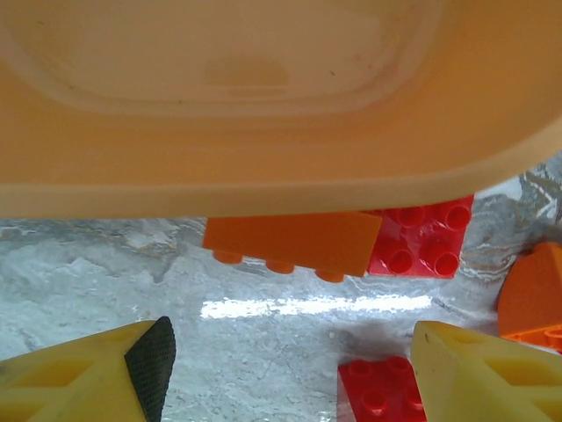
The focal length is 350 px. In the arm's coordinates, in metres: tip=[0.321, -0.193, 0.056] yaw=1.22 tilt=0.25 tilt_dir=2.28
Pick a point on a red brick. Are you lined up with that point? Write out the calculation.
Red brick: at (421, 237)
Spot straight below the gripper: (276, 278)
Offset right in the image ~ 0.047 m
Offset up in the image ~ 0.020 m
Image right, in the arm's axes = (cos(yaw), sin(yaw)) = (cos(1.22), sin(1.22)) = (0.344, 0.939)
Image up, in the arm's axes = (-sin(yaw), cos(yaw)) = (-0.939, 0.344)
Move = offset right * image right + offset up * image up = 0.047 * (0.344, 0.939) + 0.020 * (-0.939, 0.344) = (-0.003, 0.051) m
New position = tip + move = (0.321, -0.193) + (-0.003, 0.051) = (0.318, -0.142) m
Length of the move = sqrt((-0.003)**2 + 0.051**2) = 0.051 m
Lined up (within 0.02 m)? 0.051 >= 0.02, so no
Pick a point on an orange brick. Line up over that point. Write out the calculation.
Orange brick: at (294, 242)
Spot straight below the gripper: (276, 278)
Offset right in the image ~ 0.002 m
Offset up in the image ~ 0.025 m
Image right, in the arm's axes = (cos(yaw), sin(yaw)) = (cos(1.22), sin(1.22)) = (0.344, 0.939)
Image up, in the arm's axes = (-sin(yaw), cos(yaw)) = (-0.939, 0.344)
Move = offset right * image right + offset up * image up = 0.002 * (0.344, 0.939) + 0.025 * (-0.939, 0.344) = (-0.023, 0.010) m
New position = tip + move = (0.321, -0.193) + (-0.023, 0.010) = (0.298, -0.183) m
Length of the move = sqrt((-0.023)**2 + 0.010**2) = 0.025 m
Lined up before the move (within 0.02 m)? 0.025 >= 0.02, so no
